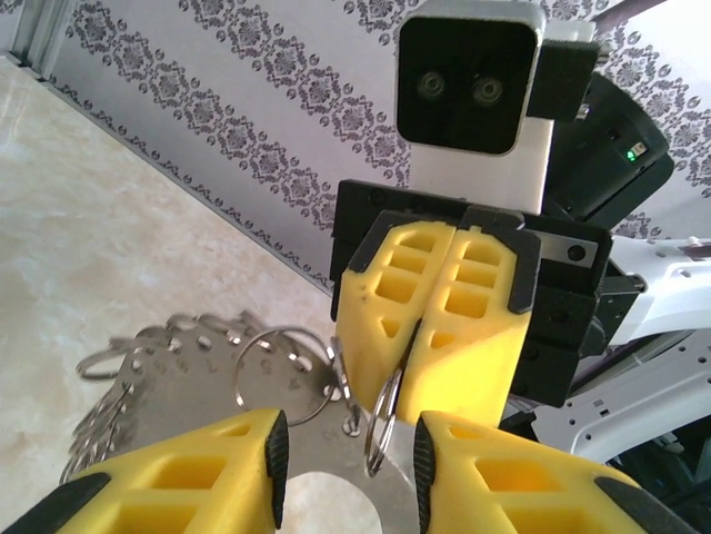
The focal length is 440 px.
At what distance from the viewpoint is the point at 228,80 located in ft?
2.03

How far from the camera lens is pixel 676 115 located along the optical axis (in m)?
0.56

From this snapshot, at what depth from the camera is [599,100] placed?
0.650 ft

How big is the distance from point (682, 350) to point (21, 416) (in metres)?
0.54

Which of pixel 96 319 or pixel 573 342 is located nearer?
pixel 573 342

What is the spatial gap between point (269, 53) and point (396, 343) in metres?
0.60

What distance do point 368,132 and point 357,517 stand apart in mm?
484

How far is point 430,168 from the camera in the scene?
16.3 cm

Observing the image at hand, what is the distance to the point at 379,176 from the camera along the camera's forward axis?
2.153 feet

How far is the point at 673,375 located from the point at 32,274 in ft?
1.87

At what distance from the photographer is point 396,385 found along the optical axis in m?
0.10

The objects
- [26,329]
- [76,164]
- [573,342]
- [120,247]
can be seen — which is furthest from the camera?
[76,164]

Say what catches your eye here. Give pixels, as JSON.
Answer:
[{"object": "pinched ring", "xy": [386, 417]}]

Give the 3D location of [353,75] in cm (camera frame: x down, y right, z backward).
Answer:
(-26.7, 0.8, -59.6)

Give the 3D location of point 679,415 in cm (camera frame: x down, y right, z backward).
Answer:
(12.5, 28.7, -37.4)

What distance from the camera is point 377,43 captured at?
574mm

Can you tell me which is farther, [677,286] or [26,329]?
[26,329]

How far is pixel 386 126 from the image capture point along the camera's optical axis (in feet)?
2.04
